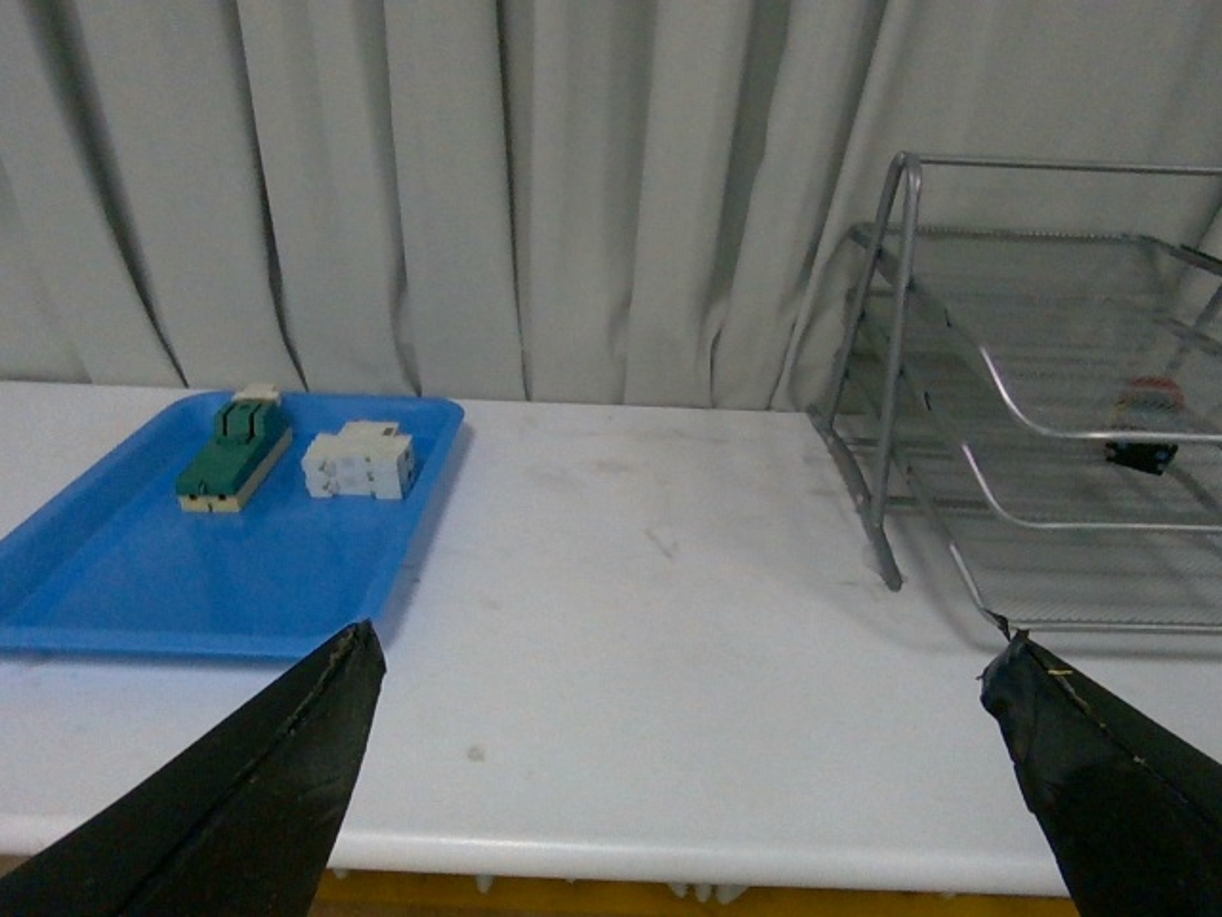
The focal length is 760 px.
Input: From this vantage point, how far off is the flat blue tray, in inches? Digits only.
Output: 20.4
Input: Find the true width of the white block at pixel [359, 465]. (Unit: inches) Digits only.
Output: 3.2
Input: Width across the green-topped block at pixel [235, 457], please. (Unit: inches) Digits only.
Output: 2.1
